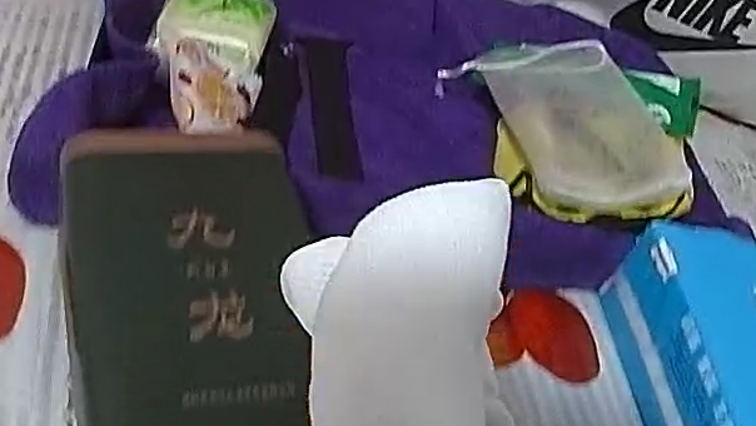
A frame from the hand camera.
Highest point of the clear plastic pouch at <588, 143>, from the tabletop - 2.2 in
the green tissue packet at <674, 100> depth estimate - 15.7 in
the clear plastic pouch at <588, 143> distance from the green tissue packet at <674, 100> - 2.9 in
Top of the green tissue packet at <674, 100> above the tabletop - 2.6 in
